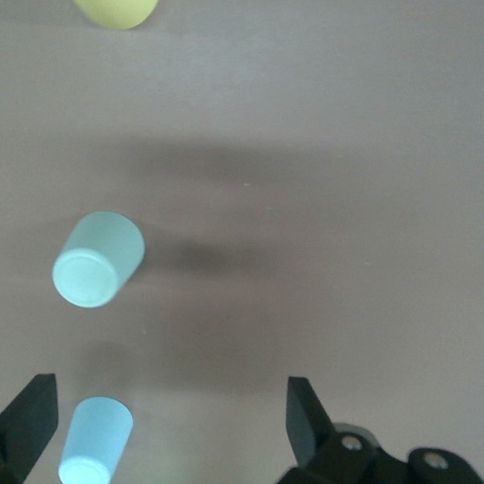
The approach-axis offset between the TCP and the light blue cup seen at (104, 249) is 17.7cm.
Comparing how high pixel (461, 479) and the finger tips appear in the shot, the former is lower.
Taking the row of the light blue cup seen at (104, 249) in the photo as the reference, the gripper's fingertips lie below it.
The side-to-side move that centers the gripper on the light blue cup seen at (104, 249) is 7.1cm to the left.
